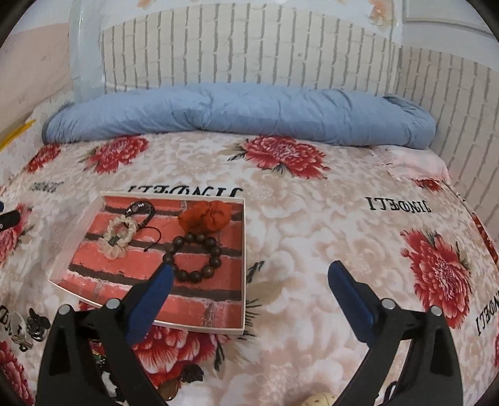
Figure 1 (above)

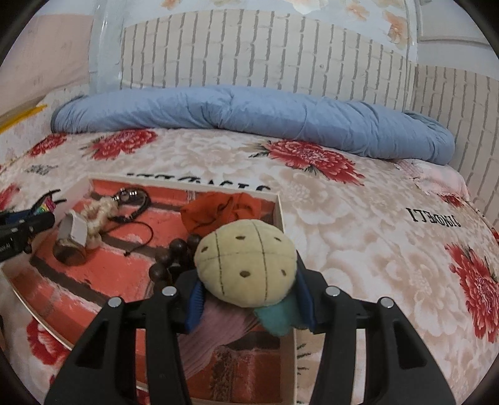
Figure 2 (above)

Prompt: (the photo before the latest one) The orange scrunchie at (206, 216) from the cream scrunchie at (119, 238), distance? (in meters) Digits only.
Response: 0.164

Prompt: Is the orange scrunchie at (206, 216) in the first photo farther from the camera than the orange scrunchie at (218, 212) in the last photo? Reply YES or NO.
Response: YES.

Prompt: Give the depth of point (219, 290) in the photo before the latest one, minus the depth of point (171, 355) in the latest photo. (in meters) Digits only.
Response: 0.221

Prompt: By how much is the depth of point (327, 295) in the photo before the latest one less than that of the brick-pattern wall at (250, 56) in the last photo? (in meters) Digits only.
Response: 0.517

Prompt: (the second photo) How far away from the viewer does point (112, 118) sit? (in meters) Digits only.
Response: 0.548

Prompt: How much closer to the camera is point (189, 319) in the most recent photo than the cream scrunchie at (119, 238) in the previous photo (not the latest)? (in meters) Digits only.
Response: 0.224

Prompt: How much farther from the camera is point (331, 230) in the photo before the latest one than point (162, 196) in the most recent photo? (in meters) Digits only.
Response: 0.093

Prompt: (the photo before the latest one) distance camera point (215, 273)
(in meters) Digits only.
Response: 0.284

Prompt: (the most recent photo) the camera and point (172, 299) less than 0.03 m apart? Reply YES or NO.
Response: NO.

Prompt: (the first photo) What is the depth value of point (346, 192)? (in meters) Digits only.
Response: 0.458

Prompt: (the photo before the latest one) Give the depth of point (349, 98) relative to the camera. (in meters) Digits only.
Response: 0.656

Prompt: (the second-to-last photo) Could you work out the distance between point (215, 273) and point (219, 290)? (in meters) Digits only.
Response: 0.030

